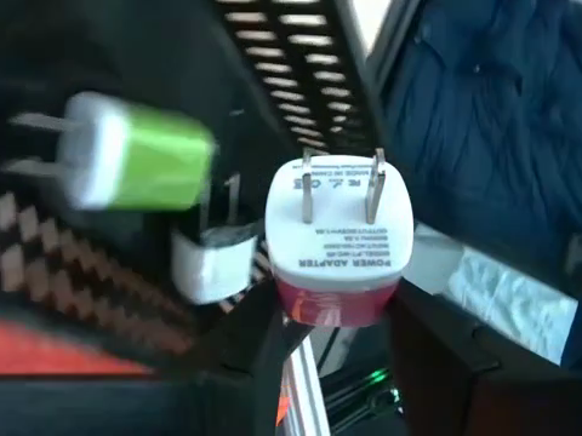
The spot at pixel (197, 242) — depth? 146 mm
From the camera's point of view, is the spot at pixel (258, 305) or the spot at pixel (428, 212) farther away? the spot at pixel (428, 212)
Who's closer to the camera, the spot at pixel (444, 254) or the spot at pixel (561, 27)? the spot at pixel (561, 27)
